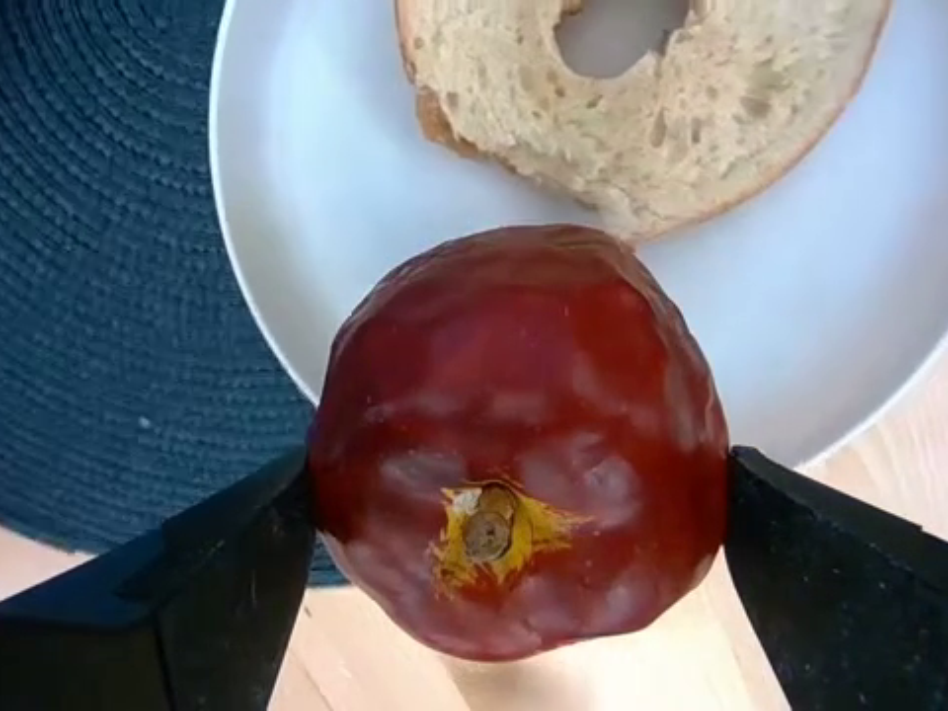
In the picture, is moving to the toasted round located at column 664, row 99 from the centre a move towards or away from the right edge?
towards
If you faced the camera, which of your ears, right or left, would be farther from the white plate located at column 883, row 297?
right
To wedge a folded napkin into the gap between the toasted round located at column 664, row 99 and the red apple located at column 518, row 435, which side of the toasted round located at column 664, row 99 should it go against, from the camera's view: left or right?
left
